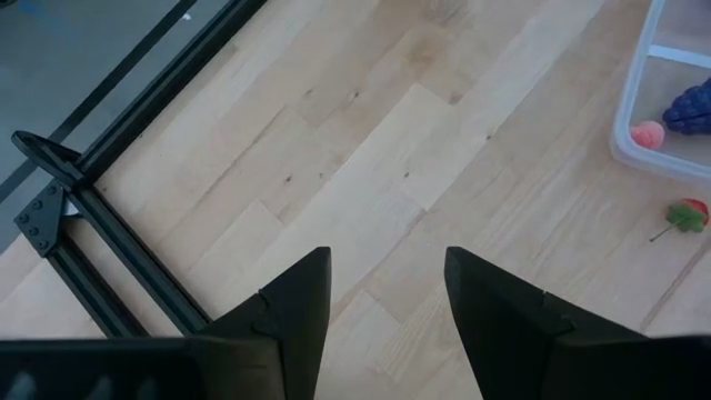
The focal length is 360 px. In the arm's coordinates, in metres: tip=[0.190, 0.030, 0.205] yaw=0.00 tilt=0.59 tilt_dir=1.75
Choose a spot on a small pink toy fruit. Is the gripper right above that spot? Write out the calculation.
Small pink toy fruit: at (648, 132)
Where the gripper would land: (400, 281)
Error right in the picture ≈ 0.205 m
Error up in the picture ≈ 0.116 m
Picture right, in the arm's axes = (cos(yaw), sin(yaw)) = (cos(0.00), sin(0.00)) = (1.000, 0.000)
Picture up, in the arm's axes = (-sin(yaw), cos(yaw)) = (0.000, 1.000)
Move = error right · picture right + error up · picture up = 0.205 · (1.000, 0.000) + 0.116 · (0.000, 1.000) = (0.205, 0.116) m
New position = tip + move = (0.190, 0.030) + (0.205, 0.116) = (0.395, 0.146) m
Length of the move = √(0.205² + 0.116²) = 0.236 m
Lined up (within 0.02 m)? 0.236 ≥ 0.02, so no
